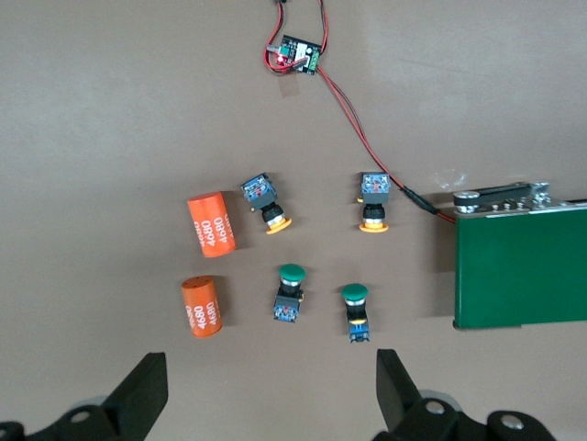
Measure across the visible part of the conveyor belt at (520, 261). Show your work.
Actual size ≈ 18.3 cm
Endpoints: (520, 182), (520, 325)
Apparent size = 325 − 182 = 143 px
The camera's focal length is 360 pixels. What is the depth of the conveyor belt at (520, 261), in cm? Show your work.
Depth = focal length × actual size ÷ apparent size = 360 × 18.3 ÷ 143 = 46.1 cm
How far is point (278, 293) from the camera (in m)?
0.51
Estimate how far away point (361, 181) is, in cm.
46.4
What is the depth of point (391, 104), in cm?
45.6
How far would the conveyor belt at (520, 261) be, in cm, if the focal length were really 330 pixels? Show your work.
Depth = focal length × actual size ÷ apparent size = 330 × 18.3 ÷ 143 = 42.2 cm
